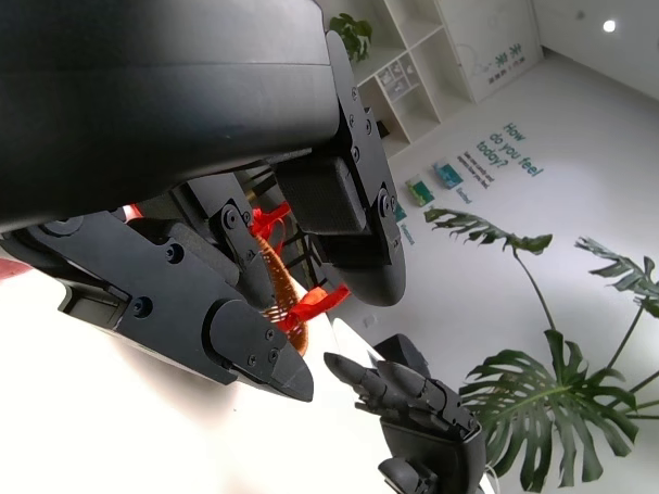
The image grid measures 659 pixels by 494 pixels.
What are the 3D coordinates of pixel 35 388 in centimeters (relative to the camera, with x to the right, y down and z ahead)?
(-17.4, 8.4, 25.3)

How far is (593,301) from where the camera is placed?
2486mm

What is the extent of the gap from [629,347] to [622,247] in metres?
0.63

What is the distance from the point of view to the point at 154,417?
0.32 meters

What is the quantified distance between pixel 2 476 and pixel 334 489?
354 mm

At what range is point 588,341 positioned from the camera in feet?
7.84

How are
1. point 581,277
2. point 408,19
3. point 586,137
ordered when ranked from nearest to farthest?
point 581,277 → point 586,137 → point 408,19

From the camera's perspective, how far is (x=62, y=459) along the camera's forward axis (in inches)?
9.54

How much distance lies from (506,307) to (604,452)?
93.1cm

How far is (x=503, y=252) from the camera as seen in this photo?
116.71 inches

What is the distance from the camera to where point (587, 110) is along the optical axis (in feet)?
10.49

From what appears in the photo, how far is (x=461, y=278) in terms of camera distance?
303.6cm

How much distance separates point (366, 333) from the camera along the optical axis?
10.576 feet

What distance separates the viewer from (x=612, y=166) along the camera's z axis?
2.85m

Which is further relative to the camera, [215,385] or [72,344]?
[215,385]

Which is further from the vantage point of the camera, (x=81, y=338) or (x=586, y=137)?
(x=586, y=137)

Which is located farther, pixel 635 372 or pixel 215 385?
pixel 635 372

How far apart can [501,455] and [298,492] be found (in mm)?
1328

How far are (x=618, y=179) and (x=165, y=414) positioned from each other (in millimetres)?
3241

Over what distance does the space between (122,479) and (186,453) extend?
0.203 ft

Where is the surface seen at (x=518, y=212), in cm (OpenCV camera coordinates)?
(135.8, -25.0, 306.8)

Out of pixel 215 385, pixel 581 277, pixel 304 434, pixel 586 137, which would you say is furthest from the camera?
pixel 586 137

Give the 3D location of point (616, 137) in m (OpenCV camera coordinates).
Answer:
(2.000, -0.766, 2.954)
